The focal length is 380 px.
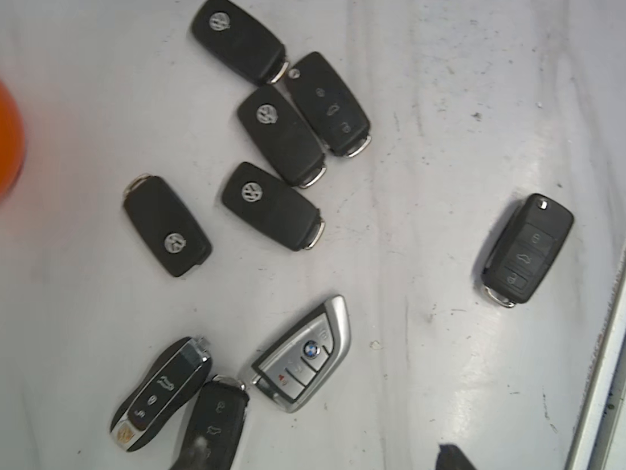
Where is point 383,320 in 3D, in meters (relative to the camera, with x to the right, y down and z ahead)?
(0.047, 0.053, 0.251)

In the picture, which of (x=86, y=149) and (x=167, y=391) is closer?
(x=167, y=391)

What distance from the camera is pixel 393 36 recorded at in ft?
0.869

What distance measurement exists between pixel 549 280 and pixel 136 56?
31.4 centimetres

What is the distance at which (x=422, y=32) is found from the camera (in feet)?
0.867

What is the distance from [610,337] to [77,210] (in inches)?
14.27

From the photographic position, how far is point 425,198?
256 millimetres

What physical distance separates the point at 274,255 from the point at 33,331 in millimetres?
171

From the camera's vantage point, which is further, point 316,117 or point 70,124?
point 70,124

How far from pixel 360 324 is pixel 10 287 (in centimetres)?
24.0

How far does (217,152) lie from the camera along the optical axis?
0.263 metres

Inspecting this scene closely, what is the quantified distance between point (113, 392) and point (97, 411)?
0.016 metres

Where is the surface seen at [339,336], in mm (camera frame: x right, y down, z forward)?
(17, 60, 240)

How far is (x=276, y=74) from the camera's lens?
0.257 metres

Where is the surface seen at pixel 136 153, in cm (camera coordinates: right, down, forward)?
(-12.1, -5.2, 26.5)

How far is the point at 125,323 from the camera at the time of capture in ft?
0.842

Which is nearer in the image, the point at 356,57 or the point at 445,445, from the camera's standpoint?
the point at 445,445

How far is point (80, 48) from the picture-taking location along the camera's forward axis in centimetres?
27.1

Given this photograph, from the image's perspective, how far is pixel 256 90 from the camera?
24.9cm

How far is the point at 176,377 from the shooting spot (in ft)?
0.773

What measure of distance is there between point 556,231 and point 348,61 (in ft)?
0.552
